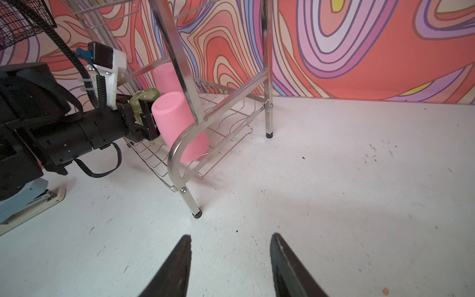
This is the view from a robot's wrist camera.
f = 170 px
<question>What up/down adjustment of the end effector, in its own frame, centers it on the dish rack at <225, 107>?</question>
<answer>Up 0.027m</answer>
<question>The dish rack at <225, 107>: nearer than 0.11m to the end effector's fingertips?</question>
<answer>No</answer>
